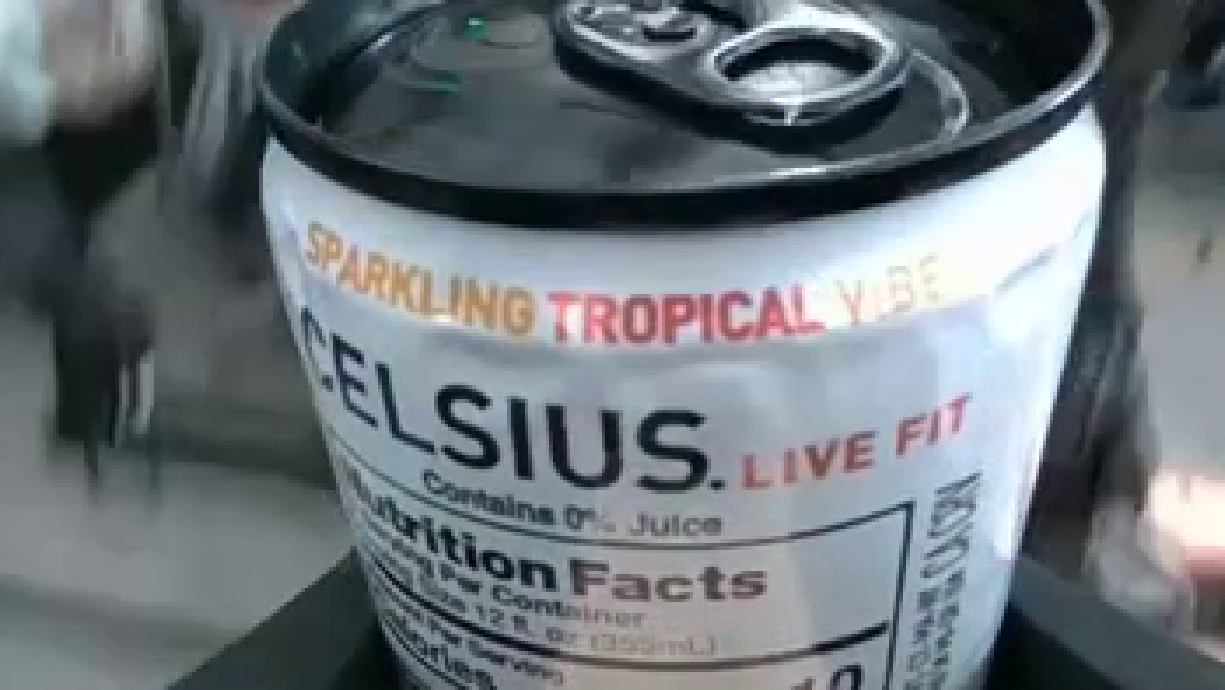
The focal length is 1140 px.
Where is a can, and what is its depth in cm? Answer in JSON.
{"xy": [824, 239], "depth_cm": 5.9}
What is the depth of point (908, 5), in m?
0.081
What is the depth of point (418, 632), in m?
0.080
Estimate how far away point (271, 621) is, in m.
0.085
